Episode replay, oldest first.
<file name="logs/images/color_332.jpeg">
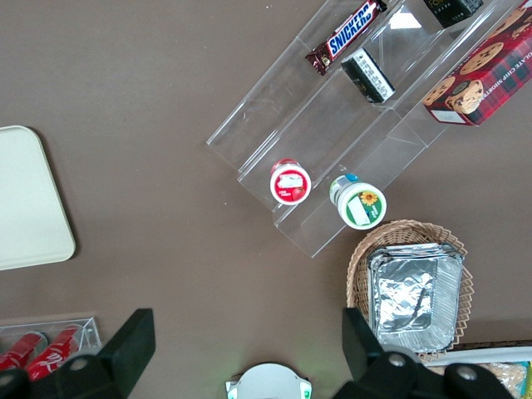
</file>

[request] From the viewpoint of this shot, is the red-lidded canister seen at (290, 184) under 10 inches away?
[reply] No
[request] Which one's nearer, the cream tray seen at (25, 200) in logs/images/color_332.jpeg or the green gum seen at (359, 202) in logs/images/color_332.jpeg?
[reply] The green gum
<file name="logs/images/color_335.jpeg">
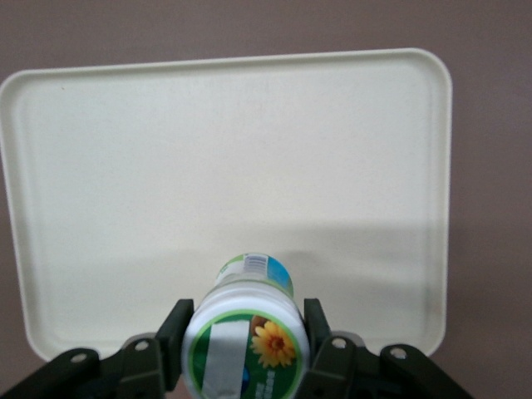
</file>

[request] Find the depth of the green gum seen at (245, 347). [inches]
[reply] ~5.0 inches
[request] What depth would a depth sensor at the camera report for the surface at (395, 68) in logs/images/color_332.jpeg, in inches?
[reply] ~20.6 inches
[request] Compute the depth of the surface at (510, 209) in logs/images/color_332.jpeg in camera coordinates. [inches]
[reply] ~24.7 inches
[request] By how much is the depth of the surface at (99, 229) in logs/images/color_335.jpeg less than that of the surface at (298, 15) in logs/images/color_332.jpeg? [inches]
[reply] 9.3 inches
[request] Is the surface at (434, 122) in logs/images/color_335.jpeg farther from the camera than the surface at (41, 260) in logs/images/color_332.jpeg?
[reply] No
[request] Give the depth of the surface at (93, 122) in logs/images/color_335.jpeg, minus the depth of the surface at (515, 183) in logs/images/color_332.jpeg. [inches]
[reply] -13.0 inches
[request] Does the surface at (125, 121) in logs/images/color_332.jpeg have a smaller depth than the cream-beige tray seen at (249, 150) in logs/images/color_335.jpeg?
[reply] No
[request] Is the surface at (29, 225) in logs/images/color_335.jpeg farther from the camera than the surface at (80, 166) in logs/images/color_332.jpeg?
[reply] No
